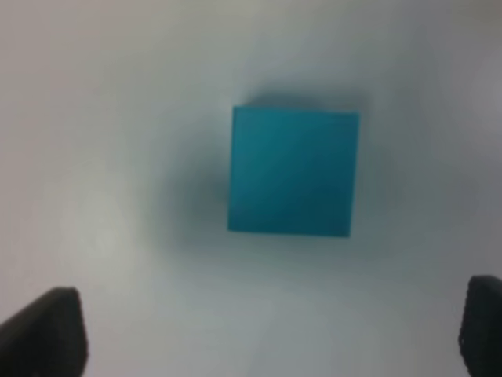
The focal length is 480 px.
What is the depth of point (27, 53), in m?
0.182
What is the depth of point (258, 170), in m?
0.147
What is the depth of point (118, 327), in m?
0.194
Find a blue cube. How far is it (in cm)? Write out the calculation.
Position in the image: (293, 169)
Edge pixels: (231, 168), (354, 175)
Size in the image = √((354 − 231)² + (175 − 168)²) = 123 px
Actual size ≈ 3.8 cm
Distance = focal length × actual size ÷ size in the image = 480 × 3.8 ÷ 123 = 14.8 cm
